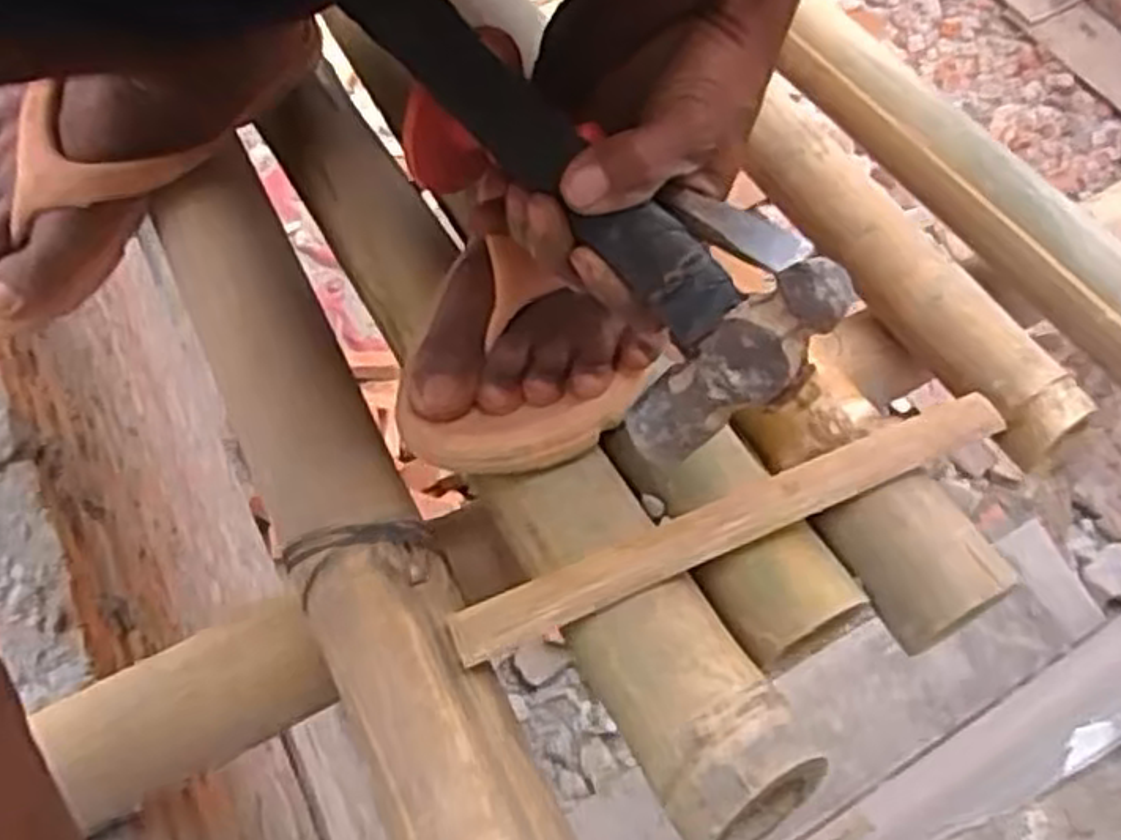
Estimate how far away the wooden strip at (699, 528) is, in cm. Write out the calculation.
Edge pixels: (456, 645), (995, 407)
Real size ≈ 25.3 cm
Size in pixels = √((995 - 456)² + (645 - 407)²) = 589 px
Focal length ≈ 1040 px
Distance = focal length · real size / size in pixels = 1040 · 25.3 / 589 = 44.7 cm
